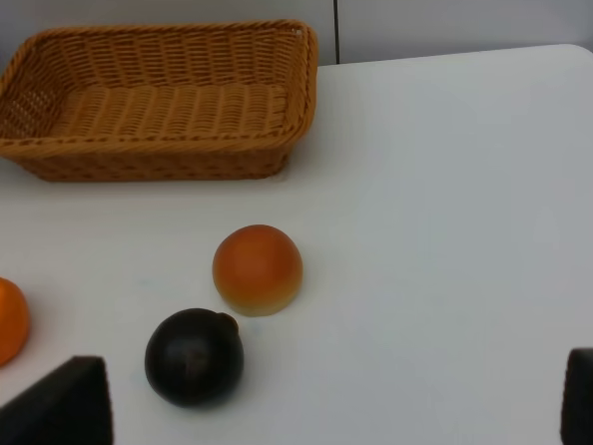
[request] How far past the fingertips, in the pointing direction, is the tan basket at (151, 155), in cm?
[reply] roughly 39.0 centimeters
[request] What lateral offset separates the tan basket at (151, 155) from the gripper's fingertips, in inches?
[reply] 5.1 inches left
